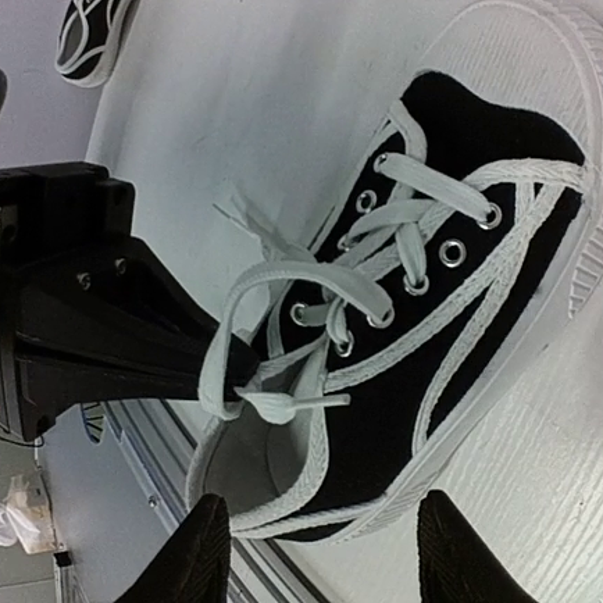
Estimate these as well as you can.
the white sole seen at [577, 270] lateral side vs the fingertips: right
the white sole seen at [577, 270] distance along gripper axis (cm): 6.0
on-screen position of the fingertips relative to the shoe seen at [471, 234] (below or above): below
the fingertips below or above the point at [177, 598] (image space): above
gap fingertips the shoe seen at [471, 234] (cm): 8.8
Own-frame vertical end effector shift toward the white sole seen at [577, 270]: up
